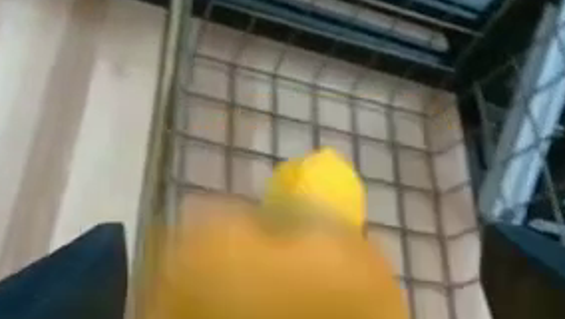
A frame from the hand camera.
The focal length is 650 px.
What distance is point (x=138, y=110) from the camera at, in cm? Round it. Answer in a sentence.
The camera sees point (x=138, y=110) at a depth of 33 cm.
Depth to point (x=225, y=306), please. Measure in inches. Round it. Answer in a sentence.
From the viewpoint of this photo, point (x=225, y=306) is 4 in away.
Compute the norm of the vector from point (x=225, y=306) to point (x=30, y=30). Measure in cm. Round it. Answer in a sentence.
As the crow flies, point (x=225, y=306) to point (x=30, y=30) is 27 cm.
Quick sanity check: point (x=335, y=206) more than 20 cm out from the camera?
yep
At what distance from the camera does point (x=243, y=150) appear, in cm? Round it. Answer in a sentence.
The camera is separated from point (x=243, y=150) by 34 cm.
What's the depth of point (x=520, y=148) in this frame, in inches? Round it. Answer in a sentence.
Seen from the camera, point (x=520, y=148) lies at a depth of 15 in.
